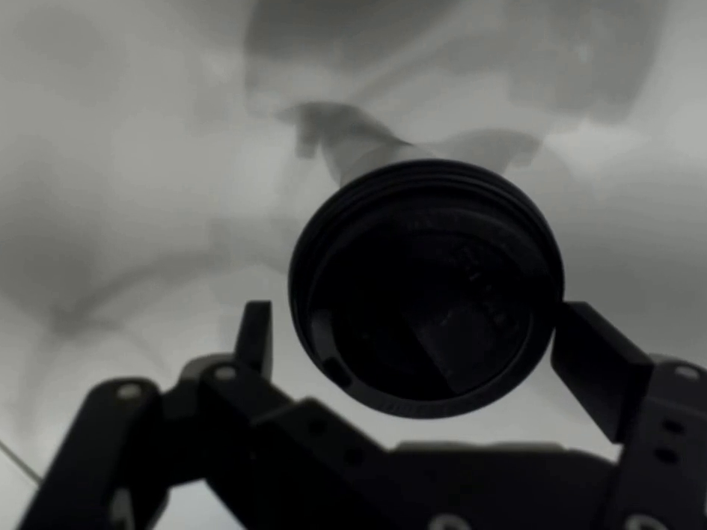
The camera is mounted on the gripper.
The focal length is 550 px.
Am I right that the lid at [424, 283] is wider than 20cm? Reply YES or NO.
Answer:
NO
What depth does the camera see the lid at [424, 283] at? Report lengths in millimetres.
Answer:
around 152mm
